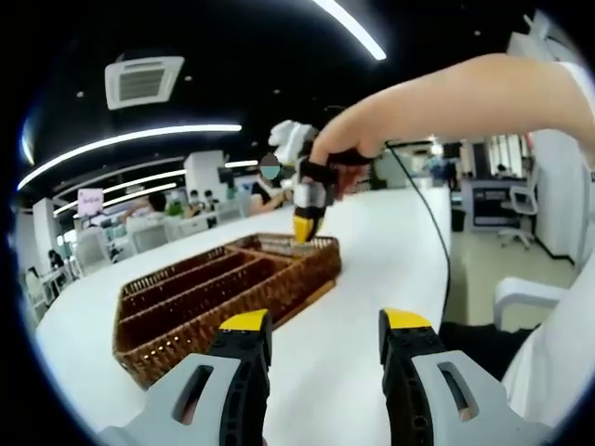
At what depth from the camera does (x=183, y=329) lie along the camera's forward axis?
0.405 feet

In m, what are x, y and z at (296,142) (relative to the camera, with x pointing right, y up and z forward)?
(-0.031, 0.126, 0.266)

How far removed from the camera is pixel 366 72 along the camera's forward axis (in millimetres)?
2290

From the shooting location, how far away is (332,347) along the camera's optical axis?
159mm

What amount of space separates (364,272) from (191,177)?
170.58 inches

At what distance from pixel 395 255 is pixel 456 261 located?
1.646 m

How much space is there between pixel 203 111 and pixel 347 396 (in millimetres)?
3544

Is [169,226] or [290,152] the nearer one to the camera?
[290,152]

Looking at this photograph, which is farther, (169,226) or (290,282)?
(169,226)

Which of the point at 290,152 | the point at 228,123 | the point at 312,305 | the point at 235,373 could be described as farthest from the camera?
the point at 228,123

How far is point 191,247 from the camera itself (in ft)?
2.183

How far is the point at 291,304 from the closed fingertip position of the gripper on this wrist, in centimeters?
11.4

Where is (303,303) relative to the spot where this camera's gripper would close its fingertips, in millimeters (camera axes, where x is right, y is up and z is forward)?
(-15, -41, 108)

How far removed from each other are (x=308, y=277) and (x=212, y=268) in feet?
0.585

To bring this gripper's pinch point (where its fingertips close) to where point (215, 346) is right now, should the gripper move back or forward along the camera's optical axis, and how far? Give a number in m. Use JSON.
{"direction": "back", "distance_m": 0.056}

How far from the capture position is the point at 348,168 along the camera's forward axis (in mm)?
302

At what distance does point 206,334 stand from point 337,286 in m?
0.184

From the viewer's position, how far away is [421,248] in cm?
34.0

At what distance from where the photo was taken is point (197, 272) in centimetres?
28.1

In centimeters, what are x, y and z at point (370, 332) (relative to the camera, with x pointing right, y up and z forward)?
(5.2, -10.1, 17.0)

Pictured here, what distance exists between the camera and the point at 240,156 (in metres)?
4.114

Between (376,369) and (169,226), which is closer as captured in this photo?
(376,369)

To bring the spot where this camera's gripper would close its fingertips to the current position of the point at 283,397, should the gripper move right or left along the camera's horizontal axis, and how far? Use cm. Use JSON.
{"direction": "left", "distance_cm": 2.4}

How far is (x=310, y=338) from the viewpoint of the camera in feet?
0.573

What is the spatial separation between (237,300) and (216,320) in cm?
3.0

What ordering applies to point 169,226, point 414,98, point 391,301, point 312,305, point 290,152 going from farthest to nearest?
1. point 169,226
2. point 290,152
3. point 312,305
4. point 391,301
5. point 414,98

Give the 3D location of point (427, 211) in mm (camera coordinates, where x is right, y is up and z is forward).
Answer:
(396, 64, 632)
